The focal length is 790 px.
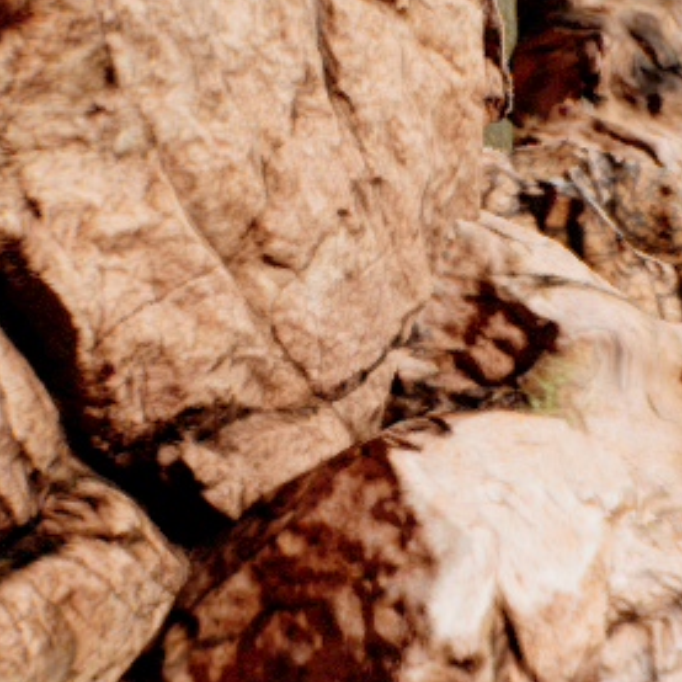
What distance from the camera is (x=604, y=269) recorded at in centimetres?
1010

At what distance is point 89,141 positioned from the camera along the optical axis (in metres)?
6.25

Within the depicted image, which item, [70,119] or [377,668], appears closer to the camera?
[377,668]

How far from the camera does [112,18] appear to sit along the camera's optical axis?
6.06 m

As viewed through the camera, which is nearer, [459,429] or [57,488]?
[57,488]

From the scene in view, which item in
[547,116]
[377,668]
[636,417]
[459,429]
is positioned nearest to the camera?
[377,668]

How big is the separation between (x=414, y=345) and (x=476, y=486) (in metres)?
2.57

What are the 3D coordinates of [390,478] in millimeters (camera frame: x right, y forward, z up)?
(435, 6359, -1117)

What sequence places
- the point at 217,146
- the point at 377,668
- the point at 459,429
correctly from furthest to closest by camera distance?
the point at 459,429
the point at 217,146
the point at 377,668

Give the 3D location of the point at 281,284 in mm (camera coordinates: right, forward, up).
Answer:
(-492, 7520, 523)

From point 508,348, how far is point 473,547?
10.5 ft

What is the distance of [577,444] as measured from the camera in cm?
763

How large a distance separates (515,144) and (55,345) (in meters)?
8.48

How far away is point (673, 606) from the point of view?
21.1 feet

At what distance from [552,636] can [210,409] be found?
341 centimetres

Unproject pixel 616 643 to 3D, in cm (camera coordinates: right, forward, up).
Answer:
(222, 600, -243)

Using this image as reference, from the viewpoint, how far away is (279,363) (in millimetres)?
7563

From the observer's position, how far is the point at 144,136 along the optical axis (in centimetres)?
652

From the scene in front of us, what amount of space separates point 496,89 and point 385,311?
17.0 ft

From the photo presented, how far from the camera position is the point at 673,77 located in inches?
508

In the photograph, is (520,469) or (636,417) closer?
(520,469)

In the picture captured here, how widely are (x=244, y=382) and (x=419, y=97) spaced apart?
3712 mm

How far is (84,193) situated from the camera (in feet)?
20.6
